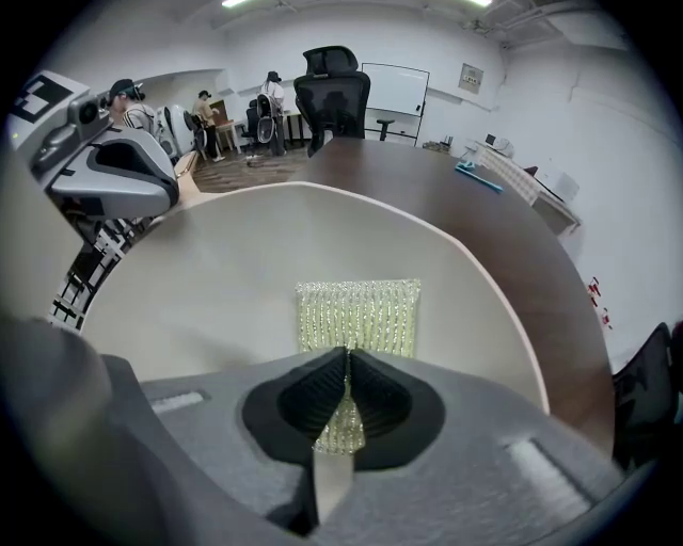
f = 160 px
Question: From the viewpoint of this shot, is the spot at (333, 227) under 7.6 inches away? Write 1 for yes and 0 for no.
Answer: 1

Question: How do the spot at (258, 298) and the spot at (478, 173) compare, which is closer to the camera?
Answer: Of the spot at (478, 173) and the spot at (258, 298), the one nearer the lens is the spot at (258, 298).

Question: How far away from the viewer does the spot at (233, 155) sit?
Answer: From the lens, the spot at (233, 155) is about 118.1 inches away.

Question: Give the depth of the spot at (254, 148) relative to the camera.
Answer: From the viewpoint of this photo, the spot at (254, 148) is 120.7 inches away.

